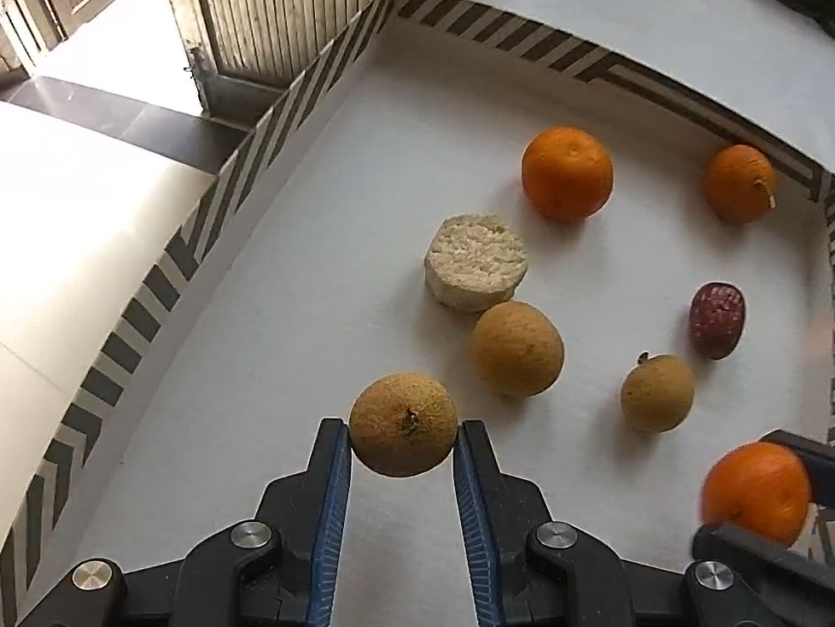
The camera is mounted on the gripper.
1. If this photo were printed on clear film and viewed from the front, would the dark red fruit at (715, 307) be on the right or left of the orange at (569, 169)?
right
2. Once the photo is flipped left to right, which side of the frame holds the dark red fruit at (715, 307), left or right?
left
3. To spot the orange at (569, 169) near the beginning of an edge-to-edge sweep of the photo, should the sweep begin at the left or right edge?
right
